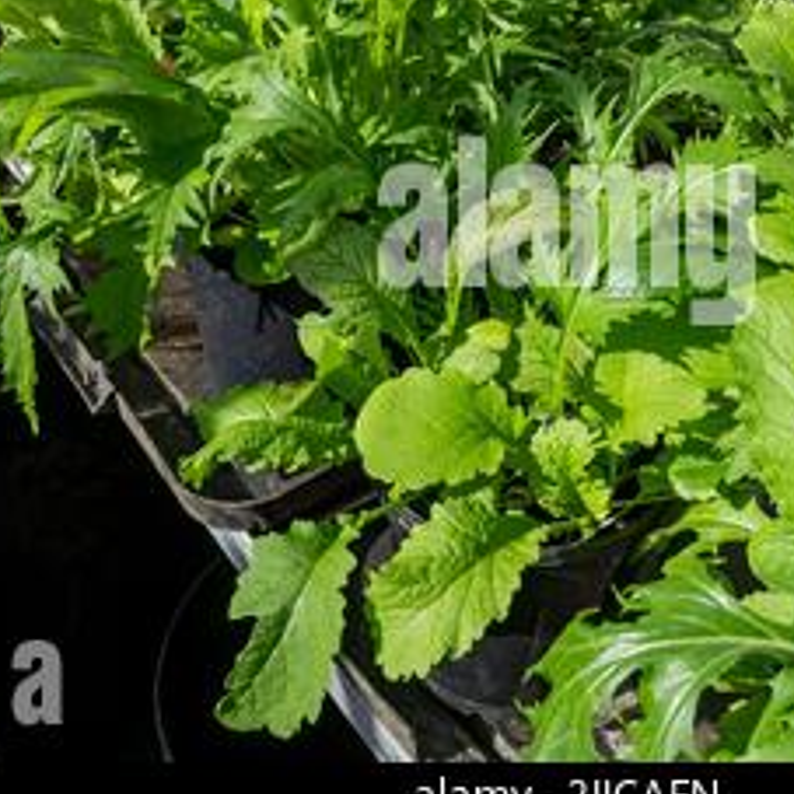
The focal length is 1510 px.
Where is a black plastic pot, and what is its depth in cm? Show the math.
Pixel: (526, 617)
Edge pixels: (428, 687), (652, 512)
Span in pixels = √((652 - 428)² + (687 - 512)²) = 284 px
Real span ≈ 15.1 cm
Depth = focal length × real span / span in pixels = 1510 × 15.1 / 284 = 80.3 cm
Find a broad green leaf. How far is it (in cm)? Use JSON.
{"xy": [732, 655], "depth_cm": 64.4}
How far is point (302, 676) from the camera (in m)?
0.755
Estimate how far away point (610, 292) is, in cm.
79.5
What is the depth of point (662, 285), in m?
0.786
